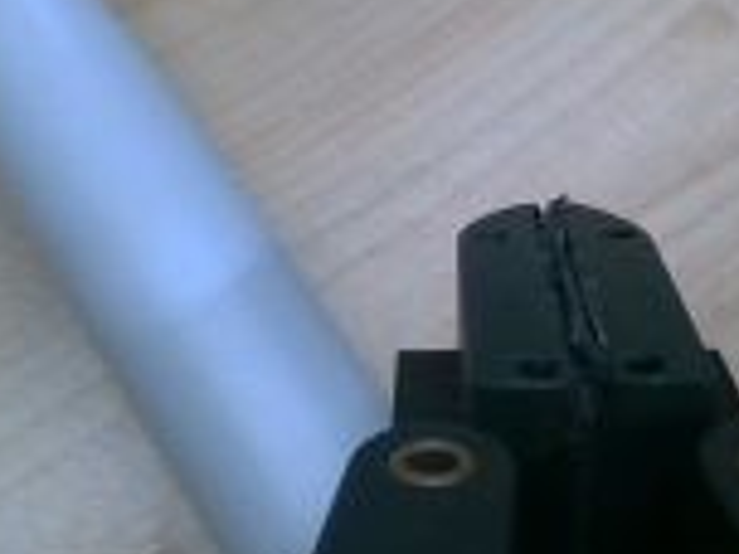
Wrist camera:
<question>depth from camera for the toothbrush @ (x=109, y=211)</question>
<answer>12.5 centimeters</answer>
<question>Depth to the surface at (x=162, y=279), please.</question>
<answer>12.3 centimeters</answer>
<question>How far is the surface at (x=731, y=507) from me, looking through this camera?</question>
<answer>6.7 centimeters</answer>
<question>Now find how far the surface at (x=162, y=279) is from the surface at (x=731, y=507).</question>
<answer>7.4 centimeters</answer>
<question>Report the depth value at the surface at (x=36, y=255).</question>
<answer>13.9 centimeters</answer>
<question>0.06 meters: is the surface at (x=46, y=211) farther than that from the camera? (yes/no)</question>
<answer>yes</answer>
